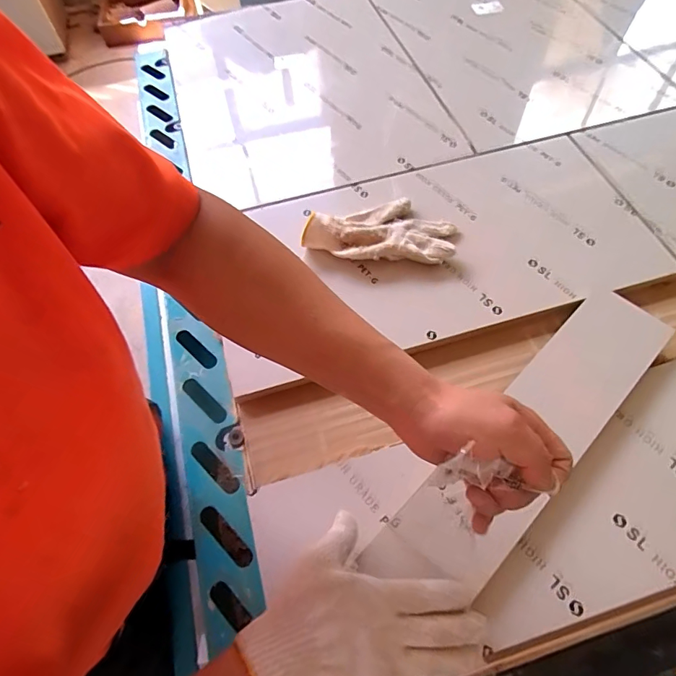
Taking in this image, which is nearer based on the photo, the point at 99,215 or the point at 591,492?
the point at 99,215

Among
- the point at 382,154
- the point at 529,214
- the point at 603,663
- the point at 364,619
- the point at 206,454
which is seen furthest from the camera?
the point at 382,154

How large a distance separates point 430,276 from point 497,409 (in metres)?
0.336

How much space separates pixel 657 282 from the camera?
0.602 m

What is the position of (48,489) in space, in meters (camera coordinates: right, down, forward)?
(-0.168, 0.088, 0.263)

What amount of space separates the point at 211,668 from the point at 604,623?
0.353m

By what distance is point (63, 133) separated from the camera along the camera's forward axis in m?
0.255

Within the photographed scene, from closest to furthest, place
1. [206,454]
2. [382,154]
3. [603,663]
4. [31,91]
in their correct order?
[31,91], [603,663], [206,454], [382,154]

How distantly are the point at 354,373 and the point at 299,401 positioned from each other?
24.2 centimetres

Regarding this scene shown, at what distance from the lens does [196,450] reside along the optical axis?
53.7 cm

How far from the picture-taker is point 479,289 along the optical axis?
23.23 inches

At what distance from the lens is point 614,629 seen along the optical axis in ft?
1.392

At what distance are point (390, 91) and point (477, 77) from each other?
16.9cm

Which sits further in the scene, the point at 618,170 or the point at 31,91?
the point at 618,170

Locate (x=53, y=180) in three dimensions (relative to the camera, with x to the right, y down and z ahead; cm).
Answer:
(-15.6, -8.7, 24.9)

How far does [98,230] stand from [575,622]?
0.505 meters

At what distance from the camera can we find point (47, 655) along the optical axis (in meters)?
0.285

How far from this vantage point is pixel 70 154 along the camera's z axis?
0.255 m

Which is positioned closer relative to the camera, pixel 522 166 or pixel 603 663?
pixel 603 663

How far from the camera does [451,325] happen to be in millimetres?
561

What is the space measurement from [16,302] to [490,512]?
33.4cm

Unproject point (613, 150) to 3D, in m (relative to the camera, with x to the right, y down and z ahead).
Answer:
(0.440, -0.300, 0.724)

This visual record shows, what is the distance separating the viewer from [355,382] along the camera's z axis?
0.328 metres
